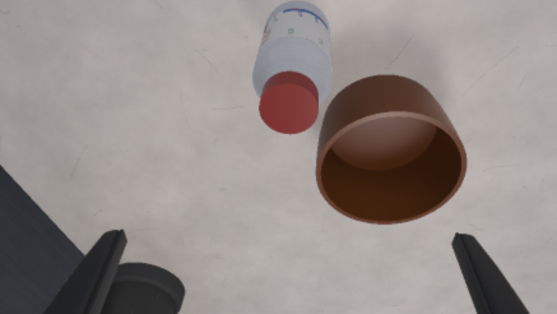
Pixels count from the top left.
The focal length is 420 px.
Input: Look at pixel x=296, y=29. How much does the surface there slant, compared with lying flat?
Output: 90 deg
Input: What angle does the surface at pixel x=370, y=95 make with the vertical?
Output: 5 deg
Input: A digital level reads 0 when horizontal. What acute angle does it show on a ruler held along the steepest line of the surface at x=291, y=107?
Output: 0 deg
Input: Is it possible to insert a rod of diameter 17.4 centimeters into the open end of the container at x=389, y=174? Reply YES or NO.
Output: NO
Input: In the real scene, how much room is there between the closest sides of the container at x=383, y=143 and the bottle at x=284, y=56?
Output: 2.7 centimeters
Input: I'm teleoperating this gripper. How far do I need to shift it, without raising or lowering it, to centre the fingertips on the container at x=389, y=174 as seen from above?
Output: 10.0 centimeters
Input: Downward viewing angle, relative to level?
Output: 50 deg
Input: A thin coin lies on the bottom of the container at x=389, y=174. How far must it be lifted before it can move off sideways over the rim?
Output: 5.3 centimeters
